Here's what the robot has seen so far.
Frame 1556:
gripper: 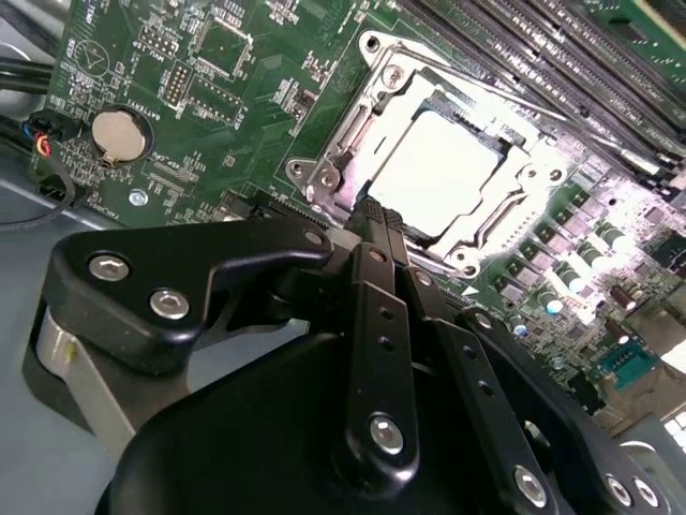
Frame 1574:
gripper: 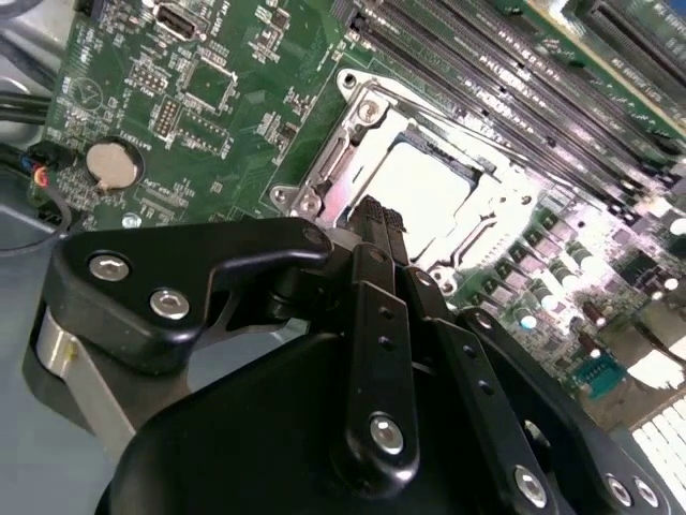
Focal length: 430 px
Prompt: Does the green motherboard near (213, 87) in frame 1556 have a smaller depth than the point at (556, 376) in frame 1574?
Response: yes

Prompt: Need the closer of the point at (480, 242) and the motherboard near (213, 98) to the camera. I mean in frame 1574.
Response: motherboard near (213, 98)

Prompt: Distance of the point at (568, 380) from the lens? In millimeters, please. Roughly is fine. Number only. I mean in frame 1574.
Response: 247

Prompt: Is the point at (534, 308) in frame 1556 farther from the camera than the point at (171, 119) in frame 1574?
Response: yes

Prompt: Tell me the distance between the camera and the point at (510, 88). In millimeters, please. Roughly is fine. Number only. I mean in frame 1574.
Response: 164

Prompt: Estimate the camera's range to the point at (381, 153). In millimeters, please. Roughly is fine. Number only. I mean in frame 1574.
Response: 171

